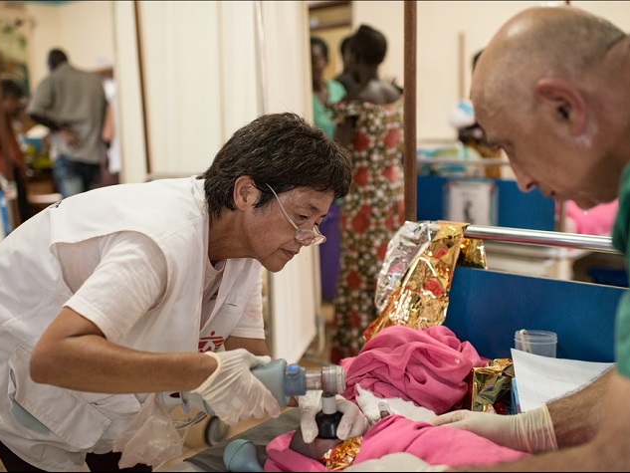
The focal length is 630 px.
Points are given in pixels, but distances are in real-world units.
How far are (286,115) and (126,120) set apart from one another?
2579 mm

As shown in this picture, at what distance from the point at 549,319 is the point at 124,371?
112cm

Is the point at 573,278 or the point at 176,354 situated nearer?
the point at 176,354

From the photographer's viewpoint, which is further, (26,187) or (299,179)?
(26,187)

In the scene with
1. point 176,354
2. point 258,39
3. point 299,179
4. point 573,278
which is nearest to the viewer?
point 176,354

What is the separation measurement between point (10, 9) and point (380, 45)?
18.8ft

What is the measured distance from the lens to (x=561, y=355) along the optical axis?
1.66 m

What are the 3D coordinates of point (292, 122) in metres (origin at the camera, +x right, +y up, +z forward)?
(-0.05, 0.25, 1.37)

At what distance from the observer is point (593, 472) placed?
2.63 feet

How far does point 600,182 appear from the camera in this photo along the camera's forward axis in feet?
3.10

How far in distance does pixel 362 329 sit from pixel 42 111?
3.33 m

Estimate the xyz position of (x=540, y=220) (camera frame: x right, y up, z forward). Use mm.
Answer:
(1459, 103, 4099)

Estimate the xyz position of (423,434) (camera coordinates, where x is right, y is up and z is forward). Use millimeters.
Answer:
(190, -347, 1105)

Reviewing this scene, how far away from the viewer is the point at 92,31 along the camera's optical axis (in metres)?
7.46

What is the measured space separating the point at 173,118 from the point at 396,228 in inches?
56.1

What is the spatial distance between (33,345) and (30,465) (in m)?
0.37

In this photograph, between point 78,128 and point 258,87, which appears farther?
point 78,128

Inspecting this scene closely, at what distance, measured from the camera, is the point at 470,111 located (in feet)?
15.0

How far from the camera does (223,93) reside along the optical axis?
337 cm

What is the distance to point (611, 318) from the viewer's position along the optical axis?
156 cm

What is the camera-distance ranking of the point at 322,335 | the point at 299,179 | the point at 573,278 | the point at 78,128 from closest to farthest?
the point at 299,179, the point at 322,335, the point at 573,278, the point at 78,128

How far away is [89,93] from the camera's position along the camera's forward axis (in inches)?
199

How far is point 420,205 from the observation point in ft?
14.8
